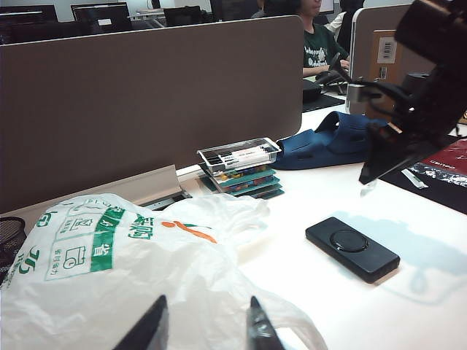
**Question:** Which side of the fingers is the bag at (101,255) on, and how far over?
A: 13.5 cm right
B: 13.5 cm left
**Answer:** B

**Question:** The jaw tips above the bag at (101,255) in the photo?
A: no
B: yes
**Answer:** A

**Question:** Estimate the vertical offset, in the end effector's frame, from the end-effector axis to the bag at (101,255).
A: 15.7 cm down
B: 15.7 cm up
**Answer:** A

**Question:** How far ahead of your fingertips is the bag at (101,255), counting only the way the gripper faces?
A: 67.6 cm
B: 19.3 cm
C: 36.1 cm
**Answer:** B

